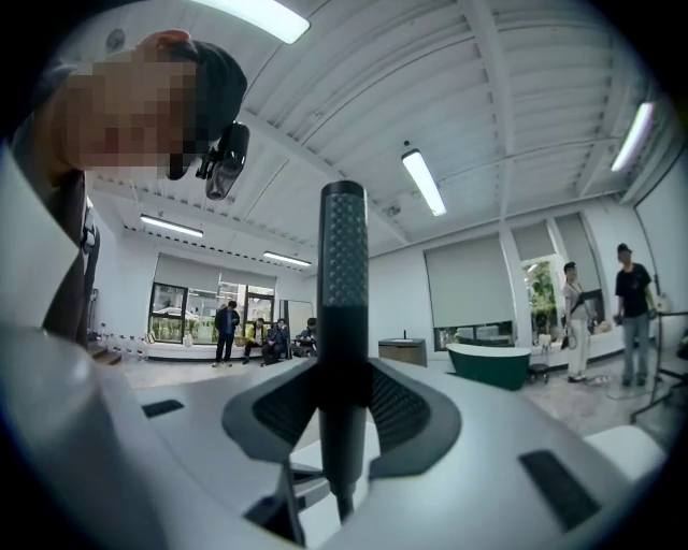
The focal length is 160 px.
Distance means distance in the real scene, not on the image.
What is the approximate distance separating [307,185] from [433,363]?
11.638 ft

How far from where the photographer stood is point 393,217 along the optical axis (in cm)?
258.1

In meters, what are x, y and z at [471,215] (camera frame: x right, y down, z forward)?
(2.186, -1.084, 2.324)

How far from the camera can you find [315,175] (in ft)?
5.649

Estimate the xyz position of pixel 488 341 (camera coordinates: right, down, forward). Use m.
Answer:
(2.419, 1.089, 2.127)

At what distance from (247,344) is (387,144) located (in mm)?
4708

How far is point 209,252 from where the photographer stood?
3.374 meters

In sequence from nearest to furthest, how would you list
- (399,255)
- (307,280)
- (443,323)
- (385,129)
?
(385,129) → (443,323) → (399,255) → (307,280)

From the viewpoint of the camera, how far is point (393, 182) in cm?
183.4

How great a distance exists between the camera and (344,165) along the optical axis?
1608 mm

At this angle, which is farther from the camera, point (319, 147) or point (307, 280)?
point (307, 280)

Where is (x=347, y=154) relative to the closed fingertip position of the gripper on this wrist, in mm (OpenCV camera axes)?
(21, -1344, 1353)

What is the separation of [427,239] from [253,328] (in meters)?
4.585

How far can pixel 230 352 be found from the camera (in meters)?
3.156

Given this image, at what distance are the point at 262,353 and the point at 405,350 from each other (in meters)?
2.988

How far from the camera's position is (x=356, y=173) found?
171.7 centimetres

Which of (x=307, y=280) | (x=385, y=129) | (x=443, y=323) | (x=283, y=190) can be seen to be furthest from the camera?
(x=307, y=280)

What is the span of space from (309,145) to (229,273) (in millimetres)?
4001

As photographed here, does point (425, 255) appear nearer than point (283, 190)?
No

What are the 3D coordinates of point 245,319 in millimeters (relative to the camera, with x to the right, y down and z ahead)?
(-2790, 1177, 3998)

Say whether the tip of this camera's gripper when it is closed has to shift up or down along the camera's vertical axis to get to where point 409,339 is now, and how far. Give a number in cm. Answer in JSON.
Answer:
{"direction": "down", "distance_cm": 107.3}

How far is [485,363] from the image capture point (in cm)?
153.0

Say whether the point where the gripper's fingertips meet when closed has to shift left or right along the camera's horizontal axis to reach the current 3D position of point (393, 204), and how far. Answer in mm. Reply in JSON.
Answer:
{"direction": "right", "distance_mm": 595}

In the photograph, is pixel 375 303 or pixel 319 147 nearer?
pixel 319 147

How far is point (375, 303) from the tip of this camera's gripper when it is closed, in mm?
3597

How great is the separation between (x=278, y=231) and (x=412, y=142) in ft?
8.453

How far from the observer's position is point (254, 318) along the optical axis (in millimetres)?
4144
